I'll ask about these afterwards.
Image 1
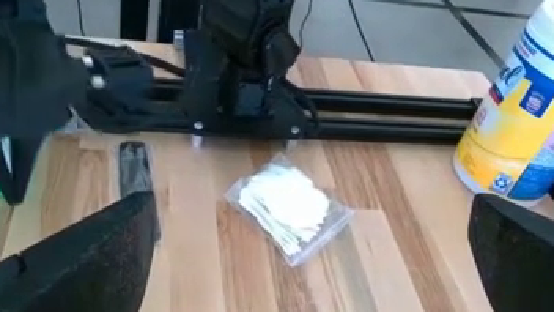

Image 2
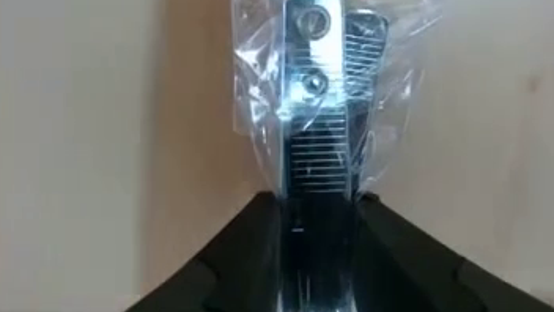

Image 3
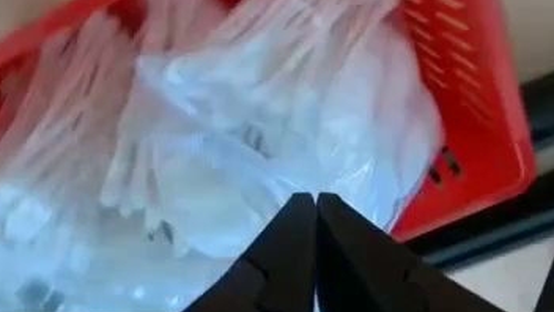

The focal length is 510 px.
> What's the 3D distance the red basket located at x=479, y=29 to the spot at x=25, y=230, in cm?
12 cm
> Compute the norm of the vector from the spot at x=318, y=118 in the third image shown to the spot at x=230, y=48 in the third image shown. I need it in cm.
3 cm
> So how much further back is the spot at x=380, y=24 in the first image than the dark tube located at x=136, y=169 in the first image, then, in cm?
243 cm
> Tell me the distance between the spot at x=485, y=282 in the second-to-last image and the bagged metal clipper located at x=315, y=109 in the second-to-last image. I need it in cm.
5 cm
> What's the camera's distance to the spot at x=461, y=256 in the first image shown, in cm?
51 cm
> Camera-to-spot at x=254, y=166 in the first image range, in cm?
55 cm
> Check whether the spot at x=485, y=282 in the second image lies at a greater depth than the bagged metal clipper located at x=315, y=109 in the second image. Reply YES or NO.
NO
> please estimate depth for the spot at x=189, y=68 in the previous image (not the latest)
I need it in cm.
11 cm
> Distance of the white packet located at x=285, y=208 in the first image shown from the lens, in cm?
48 cm
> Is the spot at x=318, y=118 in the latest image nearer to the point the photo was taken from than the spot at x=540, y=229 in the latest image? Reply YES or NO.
YES
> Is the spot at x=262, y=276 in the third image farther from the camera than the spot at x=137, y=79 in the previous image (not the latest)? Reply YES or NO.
NO
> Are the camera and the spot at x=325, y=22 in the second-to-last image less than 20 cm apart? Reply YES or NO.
YES
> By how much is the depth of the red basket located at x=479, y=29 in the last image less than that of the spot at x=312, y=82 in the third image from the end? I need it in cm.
56 cm
